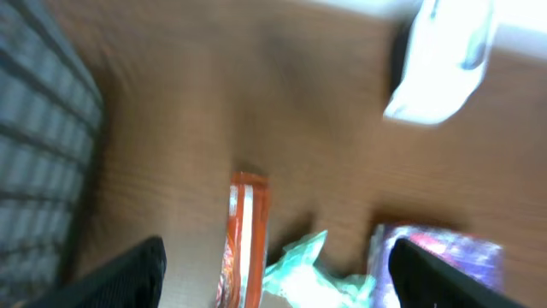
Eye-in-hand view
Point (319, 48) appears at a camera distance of 41 cm.
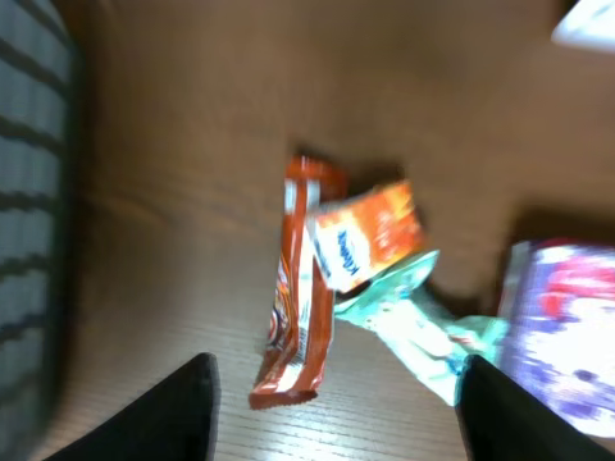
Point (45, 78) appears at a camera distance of 25 cm.
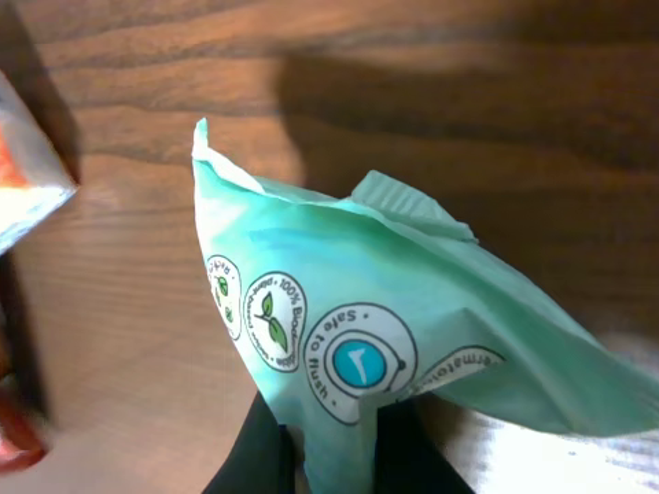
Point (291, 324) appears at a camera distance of 7 cm.
